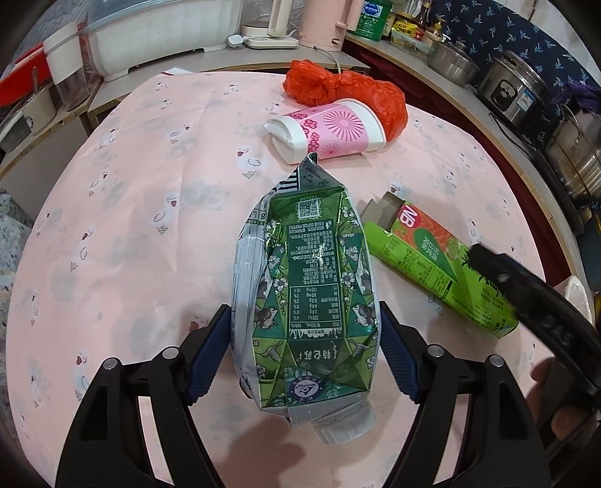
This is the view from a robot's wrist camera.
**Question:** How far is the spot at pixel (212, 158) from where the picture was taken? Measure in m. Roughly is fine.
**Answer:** 0.18 m.

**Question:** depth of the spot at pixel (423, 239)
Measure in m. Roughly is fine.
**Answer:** 0.15 m.

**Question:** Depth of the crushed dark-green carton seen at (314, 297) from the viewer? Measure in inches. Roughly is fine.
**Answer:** 4 in.

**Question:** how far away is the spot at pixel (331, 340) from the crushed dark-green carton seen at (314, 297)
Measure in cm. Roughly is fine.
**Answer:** 2 cm.

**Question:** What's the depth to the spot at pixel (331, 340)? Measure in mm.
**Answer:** 95 mm.

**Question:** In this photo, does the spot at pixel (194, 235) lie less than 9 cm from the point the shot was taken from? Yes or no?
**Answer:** No.

